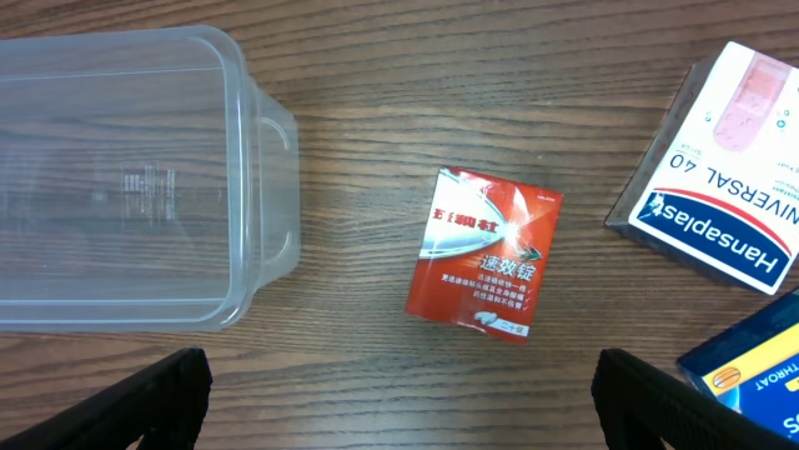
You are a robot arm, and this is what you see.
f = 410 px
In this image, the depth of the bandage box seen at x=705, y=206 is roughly 0.206m.
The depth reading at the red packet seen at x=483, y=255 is 0.226m.
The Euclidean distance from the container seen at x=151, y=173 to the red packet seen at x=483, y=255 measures 0.237m.
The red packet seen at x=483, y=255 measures 0.067m across.
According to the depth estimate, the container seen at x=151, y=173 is 0.286m from the camera.
